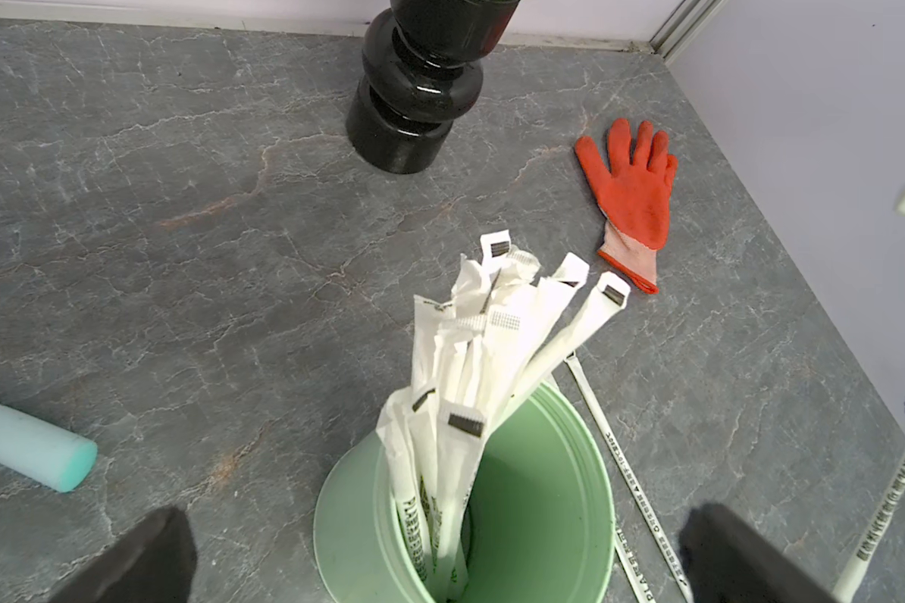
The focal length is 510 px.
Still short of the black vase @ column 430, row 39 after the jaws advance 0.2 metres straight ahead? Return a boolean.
True

